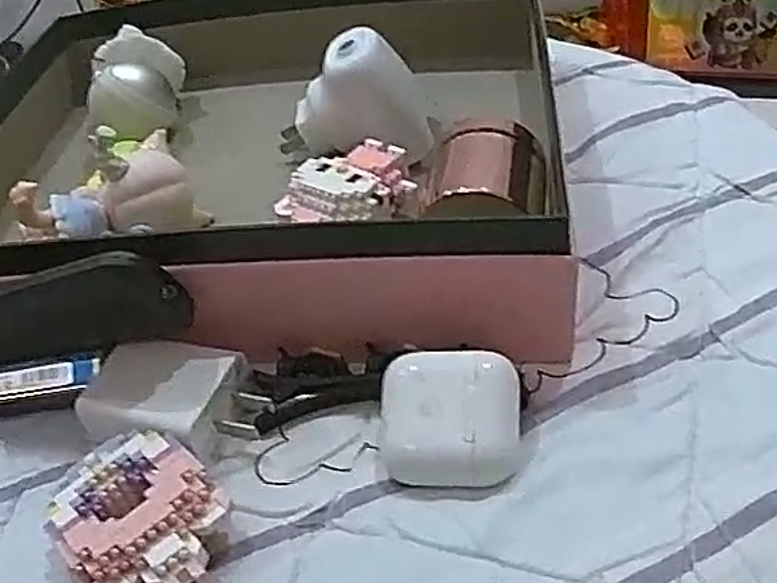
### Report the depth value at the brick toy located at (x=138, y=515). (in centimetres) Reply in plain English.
Its depth is about 23.3 cm.

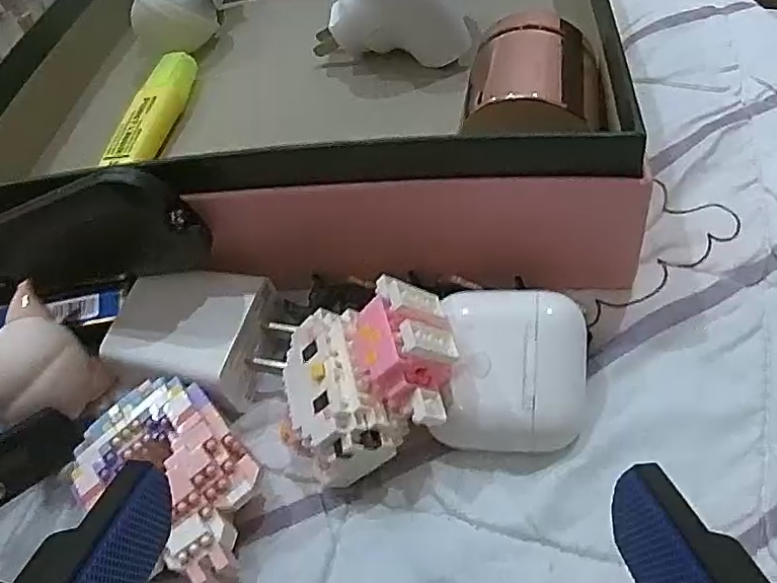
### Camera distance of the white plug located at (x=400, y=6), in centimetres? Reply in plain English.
Maybe 23.2 cm.

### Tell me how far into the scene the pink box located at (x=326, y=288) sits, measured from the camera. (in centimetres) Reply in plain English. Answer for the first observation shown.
26.6 cm, roughly.

